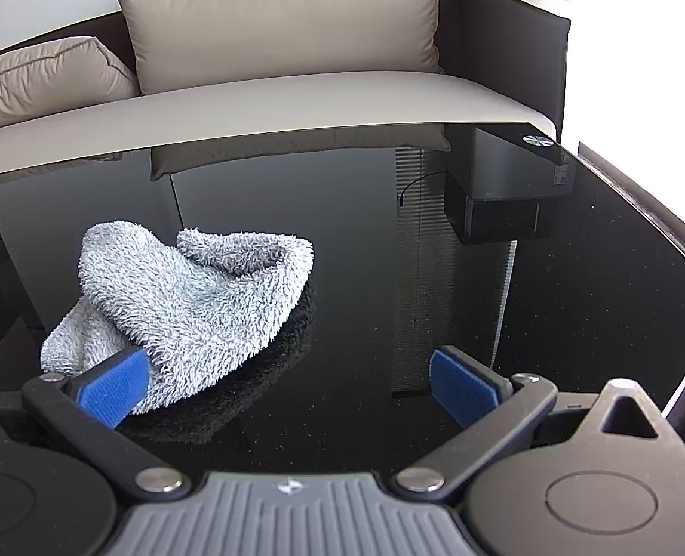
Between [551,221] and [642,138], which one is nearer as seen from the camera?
[551,221]

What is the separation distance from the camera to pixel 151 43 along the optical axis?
1169 mm

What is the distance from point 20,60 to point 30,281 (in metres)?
1.274

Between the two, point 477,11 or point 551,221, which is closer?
point 551,221

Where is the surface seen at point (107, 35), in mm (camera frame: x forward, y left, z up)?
(1214, 798, 840)

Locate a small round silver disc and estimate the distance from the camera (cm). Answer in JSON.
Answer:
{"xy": [539, 139], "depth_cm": 52.1}

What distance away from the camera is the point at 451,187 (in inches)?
16.40

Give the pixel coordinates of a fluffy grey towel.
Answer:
(193, 312)

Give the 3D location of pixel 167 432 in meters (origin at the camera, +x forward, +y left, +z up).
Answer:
(0.208, 0.088, -0.081)

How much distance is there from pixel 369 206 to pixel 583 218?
0.200 meters

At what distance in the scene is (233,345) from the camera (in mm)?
242

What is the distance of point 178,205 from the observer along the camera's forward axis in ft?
1.374

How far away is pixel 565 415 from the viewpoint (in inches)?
3.30

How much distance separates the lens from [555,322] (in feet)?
0.857

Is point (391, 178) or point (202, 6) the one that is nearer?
point (391, 178)

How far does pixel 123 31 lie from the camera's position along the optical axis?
121.7cm

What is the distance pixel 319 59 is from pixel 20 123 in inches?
40.04

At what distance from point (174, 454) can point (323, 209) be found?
0.254m

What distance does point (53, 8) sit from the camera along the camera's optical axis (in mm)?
1267
